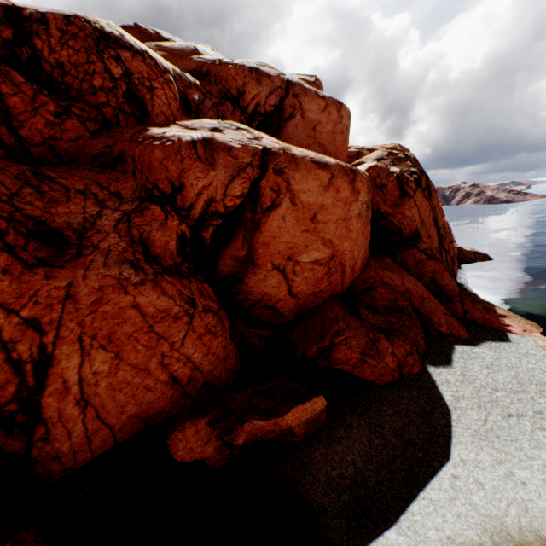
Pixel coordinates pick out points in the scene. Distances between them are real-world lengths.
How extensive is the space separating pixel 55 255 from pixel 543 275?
45.4 meters

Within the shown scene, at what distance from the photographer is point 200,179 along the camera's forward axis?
1398 centimetres

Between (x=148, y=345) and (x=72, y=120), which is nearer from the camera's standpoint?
(x=148, y=345)

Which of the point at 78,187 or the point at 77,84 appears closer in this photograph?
the point at 78,187

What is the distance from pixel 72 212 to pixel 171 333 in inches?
255

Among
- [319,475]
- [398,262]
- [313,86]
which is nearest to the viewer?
[319,475]

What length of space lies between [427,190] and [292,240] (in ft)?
60.0

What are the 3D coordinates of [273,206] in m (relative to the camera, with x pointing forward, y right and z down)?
(16.80, 0.03, -4.12)

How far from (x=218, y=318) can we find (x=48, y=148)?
492 inches

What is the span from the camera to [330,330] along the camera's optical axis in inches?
601

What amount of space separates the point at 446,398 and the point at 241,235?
541 inches

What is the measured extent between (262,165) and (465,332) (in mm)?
17404

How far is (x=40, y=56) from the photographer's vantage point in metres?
14.2

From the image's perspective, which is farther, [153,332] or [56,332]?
[153,332]

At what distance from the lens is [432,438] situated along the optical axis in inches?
456

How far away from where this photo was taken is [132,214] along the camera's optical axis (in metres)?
13.2

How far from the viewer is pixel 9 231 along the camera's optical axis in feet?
30.7

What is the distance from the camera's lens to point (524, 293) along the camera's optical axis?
2748 cm

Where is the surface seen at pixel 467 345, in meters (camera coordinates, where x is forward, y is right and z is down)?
(17.22, 12.30, 4.60)

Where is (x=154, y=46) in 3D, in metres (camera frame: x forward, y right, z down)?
(26.08, -11.29, -21.64)

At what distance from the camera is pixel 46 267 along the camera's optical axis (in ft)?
33.7

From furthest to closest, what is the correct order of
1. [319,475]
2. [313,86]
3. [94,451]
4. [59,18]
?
[313,86] > [59,18] > [94,451] > [319,475]

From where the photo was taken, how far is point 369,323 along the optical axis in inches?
627
